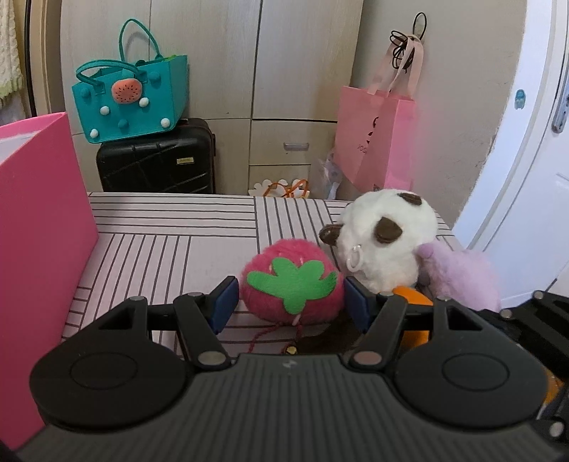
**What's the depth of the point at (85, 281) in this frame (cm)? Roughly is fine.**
I'd estimate 15 cm.

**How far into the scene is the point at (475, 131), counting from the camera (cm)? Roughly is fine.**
37 cm or so.

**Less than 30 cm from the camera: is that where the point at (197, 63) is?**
no

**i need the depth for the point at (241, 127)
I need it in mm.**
The camera is 883 mm from the point at (241, 127).

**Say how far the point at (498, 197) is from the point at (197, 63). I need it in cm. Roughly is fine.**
They're about 88 cm apart.

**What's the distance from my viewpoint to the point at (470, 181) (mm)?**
Close to 396 mm.

